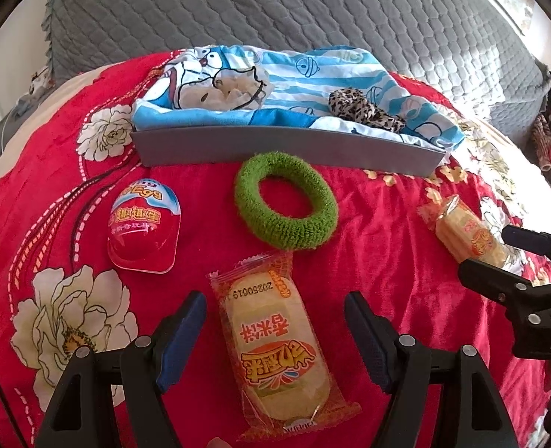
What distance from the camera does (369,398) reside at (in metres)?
0.093

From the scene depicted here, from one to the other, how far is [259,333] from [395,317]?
89 millimetres

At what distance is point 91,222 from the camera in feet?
0.461

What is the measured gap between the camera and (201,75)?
0.870 ft

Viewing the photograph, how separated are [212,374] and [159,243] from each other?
7.9 centimetres

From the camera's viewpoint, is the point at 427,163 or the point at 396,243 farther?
the point at 427,163

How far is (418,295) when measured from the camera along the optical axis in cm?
13.3

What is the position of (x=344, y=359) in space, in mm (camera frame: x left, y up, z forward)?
(-37, -73, 105)

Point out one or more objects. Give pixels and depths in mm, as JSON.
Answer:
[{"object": "blue cartoon cloth", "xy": [281, 85], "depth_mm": 283}, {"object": "red toy egg", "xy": [145, 227], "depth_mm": 115}, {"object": "green scrunchie", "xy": [248, 197], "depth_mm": 149}, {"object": "grey tray", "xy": [282, 140], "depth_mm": 175}, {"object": "leopard scrunchie", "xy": [363, 109], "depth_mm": 191}]

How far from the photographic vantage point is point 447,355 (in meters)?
0.059

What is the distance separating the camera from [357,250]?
0.146m

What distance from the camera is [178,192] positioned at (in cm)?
16.8

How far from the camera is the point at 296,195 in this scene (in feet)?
0.559

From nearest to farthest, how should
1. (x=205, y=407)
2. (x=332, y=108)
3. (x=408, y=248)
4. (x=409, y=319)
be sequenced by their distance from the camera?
1. (x=205, y=407)
2. (x=409, y=319)
3. (x=408, y=248)
4. (x=332, y=108)

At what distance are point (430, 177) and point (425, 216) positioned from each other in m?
0.077

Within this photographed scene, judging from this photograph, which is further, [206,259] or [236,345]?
[206,259]

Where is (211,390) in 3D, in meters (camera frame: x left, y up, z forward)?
(0.034, -0.086, 0.094)

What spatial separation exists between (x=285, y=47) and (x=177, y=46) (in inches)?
10.51
